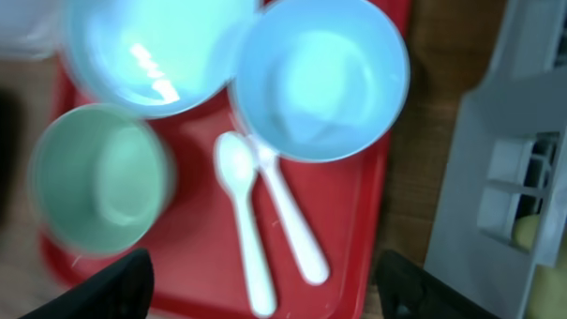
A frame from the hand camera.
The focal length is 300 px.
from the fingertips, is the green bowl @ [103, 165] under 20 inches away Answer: yes
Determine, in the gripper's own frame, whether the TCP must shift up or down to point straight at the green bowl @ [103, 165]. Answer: down
